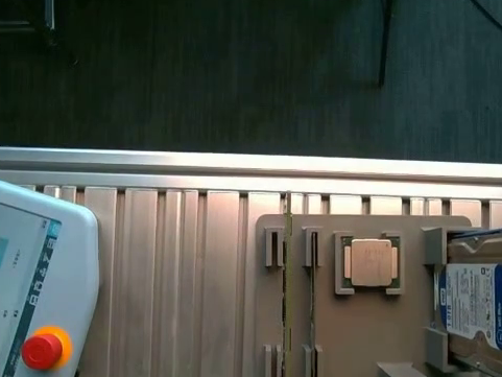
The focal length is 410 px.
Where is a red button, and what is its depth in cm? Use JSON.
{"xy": [42, 350], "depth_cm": 33.2}
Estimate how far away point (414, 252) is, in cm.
39.5
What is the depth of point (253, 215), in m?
0.400
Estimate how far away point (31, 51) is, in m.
1.252
